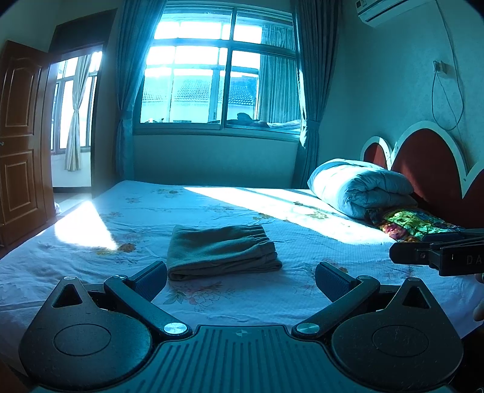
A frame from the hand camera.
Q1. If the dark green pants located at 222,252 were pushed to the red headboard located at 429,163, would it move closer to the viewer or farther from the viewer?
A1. farther

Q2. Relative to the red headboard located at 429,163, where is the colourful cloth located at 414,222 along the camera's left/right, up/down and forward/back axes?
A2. left by 33.2 cm, then down by 33.8 cm, then back by 17.5 cm

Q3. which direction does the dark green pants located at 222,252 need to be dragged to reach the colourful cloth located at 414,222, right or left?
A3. right

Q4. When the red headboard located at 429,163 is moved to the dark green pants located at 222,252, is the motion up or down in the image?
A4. down

